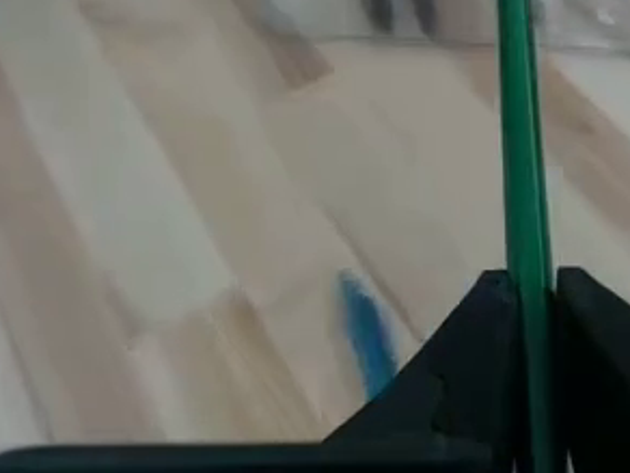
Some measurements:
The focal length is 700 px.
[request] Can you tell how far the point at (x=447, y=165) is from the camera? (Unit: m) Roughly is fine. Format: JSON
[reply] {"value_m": 0.30}
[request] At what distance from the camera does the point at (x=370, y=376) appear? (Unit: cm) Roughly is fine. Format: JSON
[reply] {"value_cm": 26}
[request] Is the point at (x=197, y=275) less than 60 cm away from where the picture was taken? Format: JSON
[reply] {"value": true}
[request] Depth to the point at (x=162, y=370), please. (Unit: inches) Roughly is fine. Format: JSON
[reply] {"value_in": 11}
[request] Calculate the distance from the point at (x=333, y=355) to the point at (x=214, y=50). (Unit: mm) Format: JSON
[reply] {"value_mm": 177}
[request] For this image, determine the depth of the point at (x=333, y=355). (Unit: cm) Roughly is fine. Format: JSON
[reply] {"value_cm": 27}
